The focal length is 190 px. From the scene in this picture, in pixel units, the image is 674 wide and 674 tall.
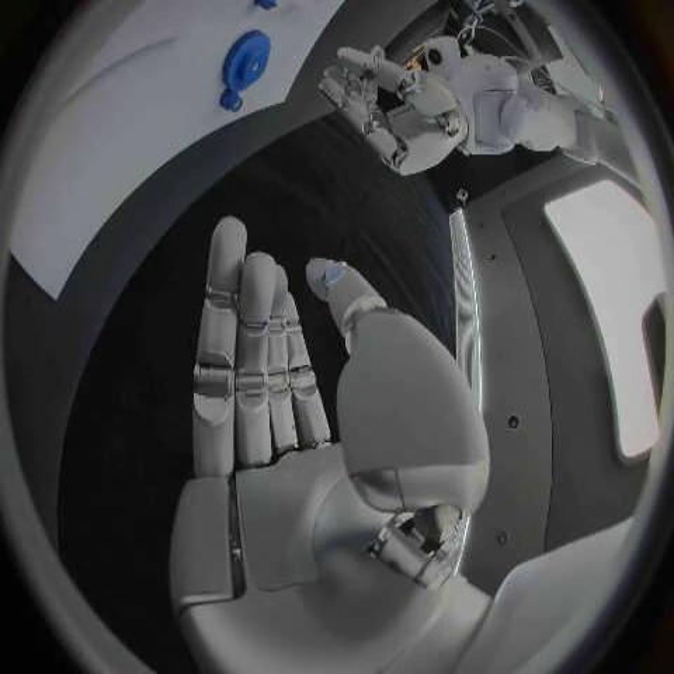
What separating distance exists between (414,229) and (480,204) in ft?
5.457

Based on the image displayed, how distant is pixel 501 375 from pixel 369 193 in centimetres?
147.7

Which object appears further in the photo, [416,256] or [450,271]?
[450,271]

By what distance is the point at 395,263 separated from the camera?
3.809 feet

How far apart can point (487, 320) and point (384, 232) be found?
1.236 metres

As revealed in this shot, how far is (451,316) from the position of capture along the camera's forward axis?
5.606 ft

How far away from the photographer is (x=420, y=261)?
4.664 ft

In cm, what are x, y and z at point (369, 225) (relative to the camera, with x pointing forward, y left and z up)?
(105.1, -23.2, 53.5)

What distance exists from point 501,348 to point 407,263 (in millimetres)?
992

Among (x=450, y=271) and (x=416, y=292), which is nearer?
(x=416, y=292)

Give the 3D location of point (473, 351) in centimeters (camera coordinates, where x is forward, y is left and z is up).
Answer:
(144.9, -130.1, -10.9)

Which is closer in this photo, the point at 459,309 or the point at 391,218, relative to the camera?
the point at 391,218

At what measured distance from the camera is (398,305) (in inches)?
43.27

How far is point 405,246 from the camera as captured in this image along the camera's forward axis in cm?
128.8

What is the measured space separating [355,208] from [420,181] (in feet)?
5.282

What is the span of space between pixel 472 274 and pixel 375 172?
145.9 cm

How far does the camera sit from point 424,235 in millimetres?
1597

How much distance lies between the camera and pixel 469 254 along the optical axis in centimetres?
191.0

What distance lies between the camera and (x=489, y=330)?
1.378 metres

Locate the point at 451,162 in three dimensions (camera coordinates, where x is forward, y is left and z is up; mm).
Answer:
(1900, -1672, 1949)

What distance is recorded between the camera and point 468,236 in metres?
2.025
